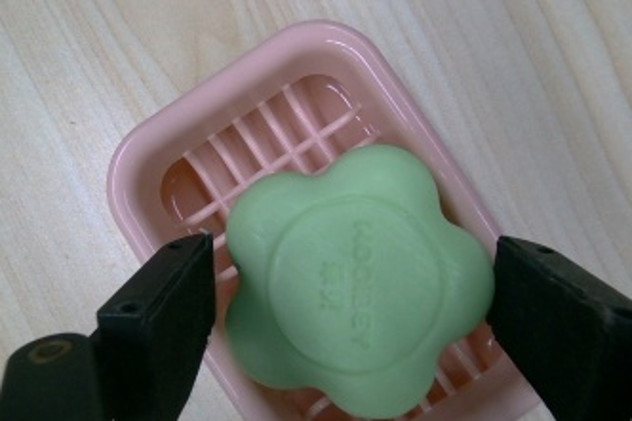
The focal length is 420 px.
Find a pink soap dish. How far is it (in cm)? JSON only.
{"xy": [307, 100], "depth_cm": 12.5}
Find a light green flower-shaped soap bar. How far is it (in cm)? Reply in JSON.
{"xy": [366, 280], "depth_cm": 9.0}
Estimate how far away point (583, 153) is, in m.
0.14
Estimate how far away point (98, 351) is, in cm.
6.5
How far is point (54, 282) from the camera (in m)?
0.14
